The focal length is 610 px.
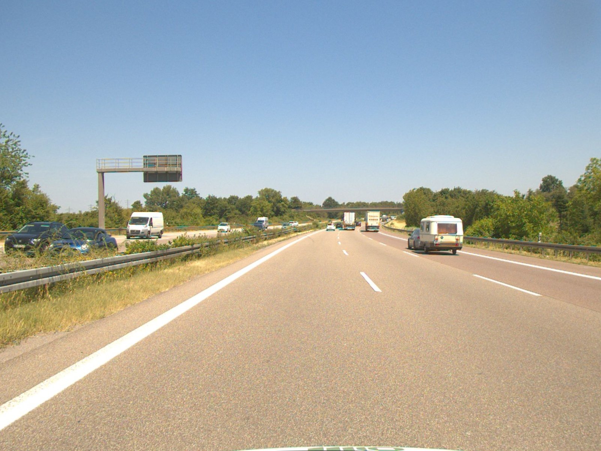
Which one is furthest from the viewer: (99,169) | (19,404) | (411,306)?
(99,169)

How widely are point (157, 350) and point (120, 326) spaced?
202 cm

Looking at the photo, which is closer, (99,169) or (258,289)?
(258,289)

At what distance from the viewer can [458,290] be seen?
14728 mm

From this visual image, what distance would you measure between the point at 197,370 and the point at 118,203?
77.4 meters

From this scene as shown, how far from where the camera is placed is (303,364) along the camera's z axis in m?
6.73

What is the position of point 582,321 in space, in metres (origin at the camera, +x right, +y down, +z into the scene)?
(4.72, 1.52, 9.97)

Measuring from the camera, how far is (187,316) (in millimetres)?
10189

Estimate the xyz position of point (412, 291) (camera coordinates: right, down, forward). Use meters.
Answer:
(2.64, 1.49, 14.24)

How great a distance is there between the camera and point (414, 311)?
35.6 ft

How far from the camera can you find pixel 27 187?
5535cm

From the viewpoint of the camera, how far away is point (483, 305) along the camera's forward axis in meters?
11.9

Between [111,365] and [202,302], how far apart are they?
515 cm

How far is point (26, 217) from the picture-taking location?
184ft

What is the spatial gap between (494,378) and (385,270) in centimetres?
1470

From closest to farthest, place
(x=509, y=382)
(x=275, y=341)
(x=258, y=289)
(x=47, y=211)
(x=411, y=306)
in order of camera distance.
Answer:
1. (x=509, y=382)
2. (x=275, y=341)
3. (x=411, y=306)
4. (x=258, y=289)
5. (x=47, y=211)

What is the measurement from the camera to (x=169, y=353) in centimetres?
733

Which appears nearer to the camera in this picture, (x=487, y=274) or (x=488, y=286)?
(x=488, y=286)

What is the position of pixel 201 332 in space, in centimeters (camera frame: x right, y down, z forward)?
(-139, 144, 862)

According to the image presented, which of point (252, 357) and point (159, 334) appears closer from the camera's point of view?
point (252, 357)

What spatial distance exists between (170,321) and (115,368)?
10.1ft

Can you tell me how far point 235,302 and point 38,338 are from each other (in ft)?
14.0

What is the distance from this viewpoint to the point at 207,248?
26.4 meters
